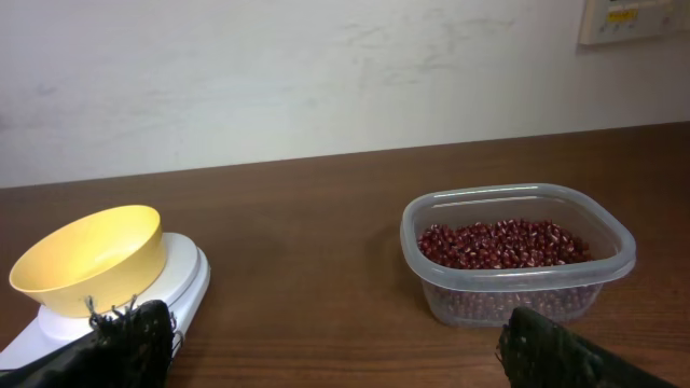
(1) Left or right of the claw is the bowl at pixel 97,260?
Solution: left
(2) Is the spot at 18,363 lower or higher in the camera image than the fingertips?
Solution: lower
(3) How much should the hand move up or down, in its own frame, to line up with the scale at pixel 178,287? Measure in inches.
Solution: 5.5 down
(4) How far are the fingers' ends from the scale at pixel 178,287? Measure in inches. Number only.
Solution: 10.8
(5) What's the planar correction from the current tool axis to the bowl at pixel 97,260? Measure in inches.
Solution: 9.8 left and 5.4 down
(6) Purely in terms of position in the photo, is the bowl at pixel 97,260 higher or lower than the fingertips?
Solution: higher
